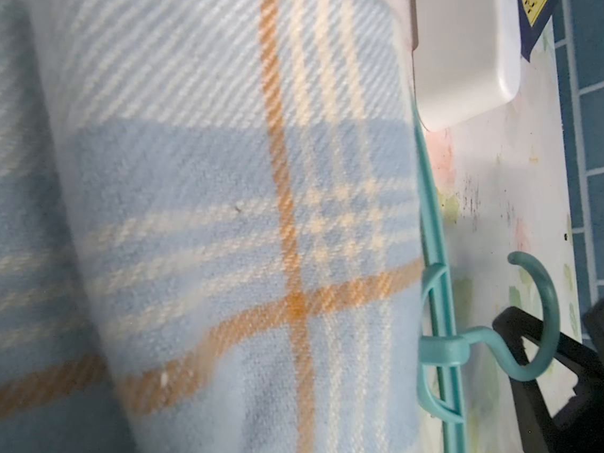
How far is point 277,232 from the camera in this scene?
0.091m

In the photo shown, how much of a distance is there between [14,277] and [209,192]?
0.044 m

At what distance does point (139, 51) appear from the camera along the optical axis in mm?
63

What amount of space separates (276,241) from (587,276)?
588mm

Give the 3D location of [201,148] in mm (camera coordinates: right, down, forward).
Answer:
(-21, -15, 74)

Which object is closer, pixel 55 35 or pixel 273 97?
pixel 55 35

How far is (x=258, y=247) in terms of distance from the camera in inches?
3.48

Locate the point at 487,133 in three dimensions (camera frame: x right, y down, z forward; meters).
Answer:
(0.141, -0.067, 0.349)

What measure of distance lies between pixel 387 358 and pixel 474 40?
207 mm

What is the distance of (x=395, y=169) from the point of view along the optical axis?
111 millimetres

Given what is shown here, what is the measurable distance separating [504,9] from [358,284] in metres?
0.213

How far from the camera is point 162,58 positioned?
0.066 metres

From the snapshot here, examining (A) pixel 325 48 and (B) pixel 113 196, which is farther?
(A) pixel 325 48

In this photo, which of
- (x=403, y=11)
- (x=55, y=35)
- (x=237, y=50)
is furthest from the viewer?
(x=403, y=11)

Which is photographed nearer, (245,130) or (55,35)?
(55,35)

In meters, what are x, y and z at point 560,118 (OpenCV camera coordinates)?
(0.285, -0.111, 0.528)

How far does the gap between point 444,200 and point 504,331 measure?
0.090 metres

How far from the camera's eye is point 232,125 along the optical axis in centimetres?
7.9

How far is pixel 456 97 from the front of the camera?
255mm

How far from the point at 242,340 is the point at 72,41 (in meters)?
0.067

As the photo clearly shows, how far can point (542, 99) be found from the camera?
483mm

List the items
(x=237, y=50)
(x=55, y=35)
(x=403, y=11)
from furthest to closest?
(x=403, y=11) > (x=237, y=50) > (x=55, y=35)

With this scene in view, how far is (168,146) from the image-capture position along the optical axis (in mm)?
67
